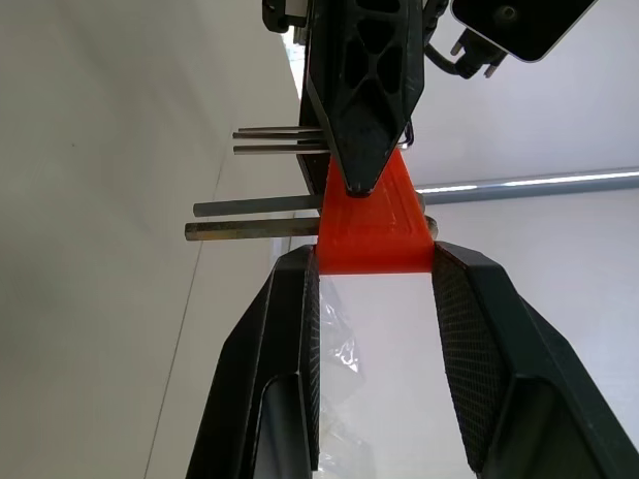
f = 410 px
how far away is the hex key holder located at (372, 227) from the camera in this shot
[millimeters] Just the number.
97

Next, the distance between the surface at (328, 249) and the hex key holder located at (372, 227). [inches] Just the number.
0.5

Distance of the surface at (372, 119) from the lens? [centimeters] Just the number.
9.5

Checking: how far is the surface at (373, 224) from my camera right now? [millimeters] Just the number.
98

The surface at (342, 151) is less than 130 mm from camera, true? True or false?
true

